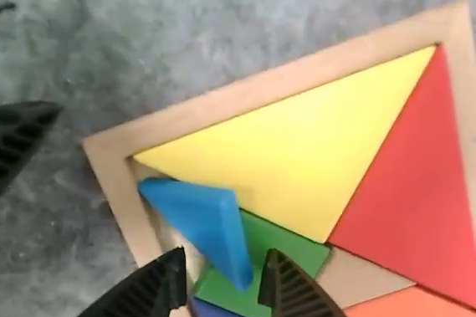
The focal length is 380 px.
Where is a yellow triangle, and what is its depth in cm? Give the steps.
Position in the image: (292, 160)
Endpoints: (283, 100), (331, 231)
Span in pixels = sqrt((331 - 283)^2 + (231 - 100)^2) = 140 px
Actual span: about 4.6 cm
Depth = focal length * actual span / span in pixels = 380 * 4.6 / 140 = 12.5 cm
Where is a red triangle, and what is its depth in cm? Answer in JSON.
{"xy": [409, 192], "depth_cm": 12.6}
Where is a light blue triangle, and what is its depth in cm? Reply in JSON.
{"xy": [201, 221], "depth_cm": 11.8}
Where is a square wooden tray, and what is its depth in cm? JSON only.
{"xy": [109, 160], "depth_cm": 12.2}
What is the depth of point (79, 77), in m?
0.12
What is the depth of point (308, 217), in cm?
12.7
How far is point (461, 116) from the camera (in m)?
0.12
